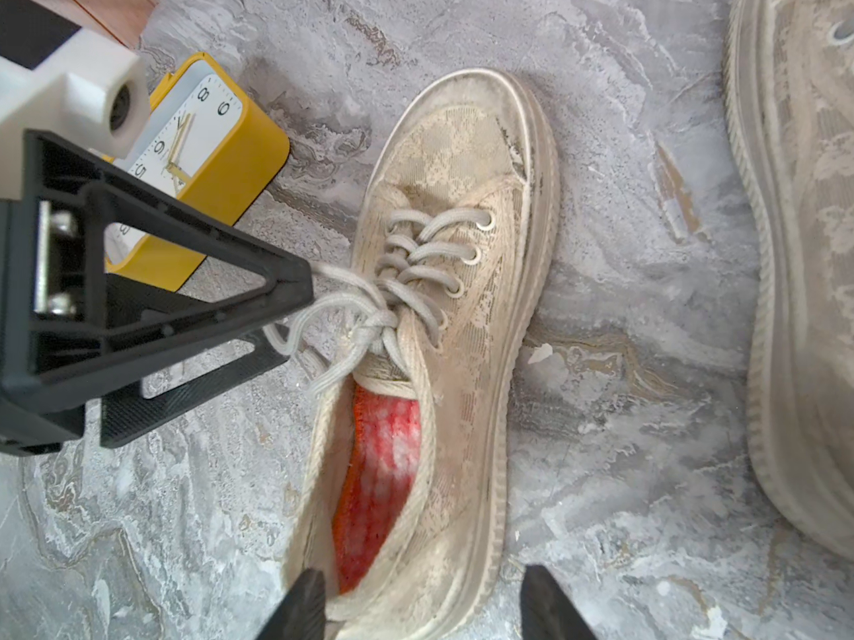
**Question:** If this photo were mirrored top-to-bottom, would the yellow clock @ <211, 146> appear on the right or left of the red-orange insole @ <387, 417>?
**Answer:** left

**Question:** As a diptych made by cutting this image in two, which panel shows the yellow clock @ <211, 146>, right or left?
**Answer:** left

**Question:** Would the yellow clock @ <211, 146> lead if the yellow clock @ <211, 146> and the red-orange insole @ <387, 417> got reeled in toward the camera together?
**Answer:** no

